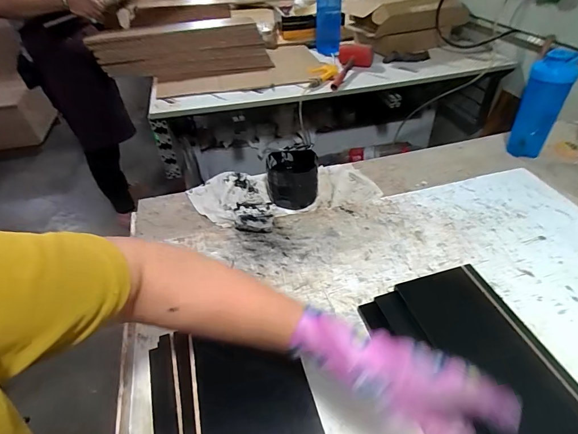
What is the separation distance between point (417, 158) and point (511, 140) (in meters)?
0.229

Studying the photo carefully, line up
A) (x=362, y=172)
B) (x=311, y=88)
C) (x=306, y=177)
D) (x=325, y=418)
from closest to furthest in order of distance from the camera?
1. (x=325, y=418)
2. (x=306, y=177)
3. (x=362, y=172)
4. (x=311, y=88)

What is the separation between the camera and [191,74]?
1.538 meters

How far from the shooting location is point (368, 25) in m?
1.492

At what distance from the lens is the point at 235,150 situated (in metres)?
1.798

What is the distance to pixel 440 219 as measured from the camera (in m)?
0.682

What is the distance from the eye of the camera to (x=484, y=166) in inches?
33.27

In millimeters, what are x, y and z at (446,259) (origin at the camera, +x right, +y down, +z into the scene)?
(271, 73, 602)

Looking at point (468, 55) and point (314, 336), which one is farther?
point (468, 55)

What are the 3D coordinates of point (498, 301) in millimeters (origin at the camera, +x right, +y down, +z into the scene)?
(294, 118, 489)

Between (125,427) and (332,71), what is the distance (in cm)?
132.7

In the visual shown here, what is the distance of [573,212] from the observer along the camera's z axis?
671 mm

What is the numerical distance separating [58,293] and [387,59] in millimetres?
1513

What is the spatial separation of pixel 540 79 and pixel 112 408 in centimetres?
173.3

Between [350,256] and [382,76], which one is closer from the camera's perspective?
[350,256]

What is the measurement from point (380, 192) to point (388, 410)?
1.697 feet

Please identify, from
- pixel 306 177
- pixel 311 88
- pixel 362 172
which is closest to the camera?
pixel 306 177

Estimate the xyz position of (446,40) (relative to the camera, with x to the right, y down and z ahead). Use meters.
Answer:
(0.715, -0.797, 1.591)

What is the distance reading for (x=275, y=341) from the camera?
0.315 metres

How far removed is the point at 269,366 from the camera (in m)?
0.389

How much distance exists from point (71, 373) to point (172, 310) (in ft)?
4.677

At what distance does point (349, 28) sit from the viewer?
1.556 metres

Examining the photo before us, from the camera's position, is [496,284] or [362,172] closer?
[496,284]
